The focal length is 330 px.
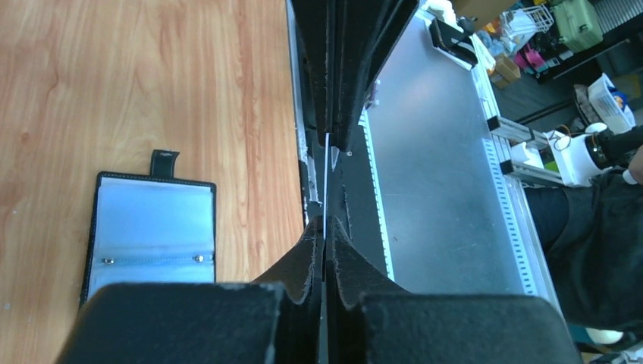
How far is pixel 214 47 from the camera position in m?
0.402

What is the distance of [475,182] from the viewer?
646 millimetres

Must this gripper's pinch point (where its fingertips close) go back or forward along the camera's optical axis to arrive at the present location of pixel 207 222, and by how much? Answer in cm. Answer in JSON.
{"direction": "forward", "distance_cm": 17.3}

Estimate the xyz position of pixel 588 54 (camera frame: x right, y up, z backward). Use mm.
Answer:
(2724, 1372, -3384)

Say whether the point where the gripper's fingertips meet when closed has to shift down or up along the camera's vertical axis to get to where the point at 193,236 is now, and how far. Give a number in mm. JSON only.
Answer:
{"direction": "down", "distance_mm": 32}

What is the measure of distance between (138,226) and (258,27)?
316 millimetres

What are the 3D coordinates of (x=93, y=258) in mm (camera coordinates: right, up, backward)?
(-188, -59, -261)

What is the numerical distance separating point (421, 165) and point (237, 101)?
1.058 feet

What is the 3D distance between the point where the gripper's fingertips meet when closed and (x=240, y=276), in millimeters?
214

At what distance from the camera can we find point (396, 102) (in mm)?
579

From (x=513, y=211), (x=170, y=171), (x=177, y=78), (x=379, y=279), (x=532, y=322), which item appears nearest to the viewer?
(x=532, y=322)

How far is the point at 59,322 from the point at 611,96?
2.771 meters

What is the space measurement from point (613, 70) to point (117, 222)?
435.0 centimetres

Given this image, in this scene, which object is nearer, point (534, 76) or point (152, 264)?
point (152, 264)

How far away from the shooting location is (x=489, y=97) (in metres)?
0.820

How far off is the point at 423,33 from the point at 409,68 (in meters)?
0.146

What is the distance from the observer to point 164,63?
35.8cm

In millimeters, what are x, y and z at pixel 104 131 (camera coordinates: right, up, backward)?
(-208, 50, -302)

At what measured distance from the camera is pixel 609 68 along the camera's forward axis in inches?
127.46

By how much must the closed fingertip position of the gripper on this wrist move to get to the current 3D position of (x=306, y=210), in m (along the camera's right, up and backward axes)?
(-0.024, -0.013, -0.250)

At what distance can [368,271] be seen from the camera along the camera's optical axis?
3.39 inches

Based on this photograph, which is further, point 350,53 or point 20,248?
point 20,248

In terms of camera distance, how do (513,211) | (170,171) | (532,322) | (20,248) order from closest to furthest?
(532,322)
(20,248)
(170,171)
(513,211)

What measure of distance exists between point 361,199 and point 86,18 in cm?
36.7

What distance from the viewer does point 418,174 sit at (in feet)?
1.794

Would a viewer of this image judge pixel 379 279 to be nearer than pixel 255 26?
Yes

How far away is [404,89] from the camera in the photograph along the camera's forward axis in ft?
1.994
